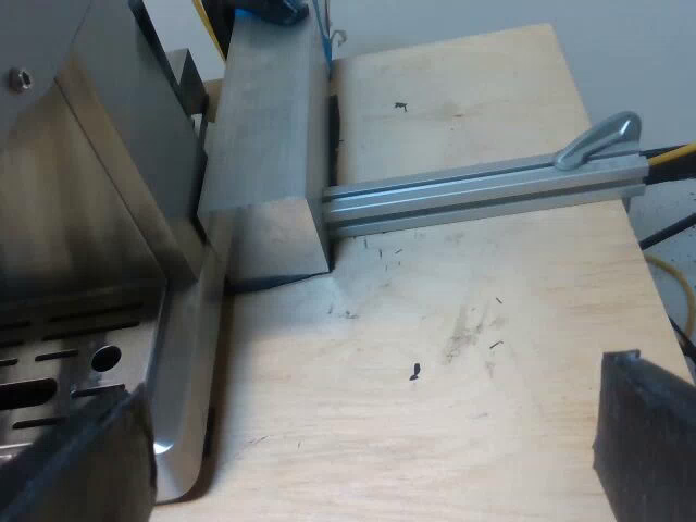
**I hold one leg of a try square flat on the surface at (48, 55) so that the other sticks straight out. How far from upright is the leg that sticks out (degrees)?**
86

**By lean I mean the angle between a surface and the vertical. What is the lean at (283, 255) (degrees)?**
0

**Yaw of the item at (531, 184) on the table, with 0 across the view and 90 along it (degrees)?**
1

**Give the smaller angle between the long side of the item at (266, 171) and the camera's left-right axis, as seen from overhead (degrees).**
89

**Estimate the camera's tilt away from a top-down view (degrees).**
44

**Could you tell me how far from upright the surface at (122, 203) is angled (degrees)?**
2

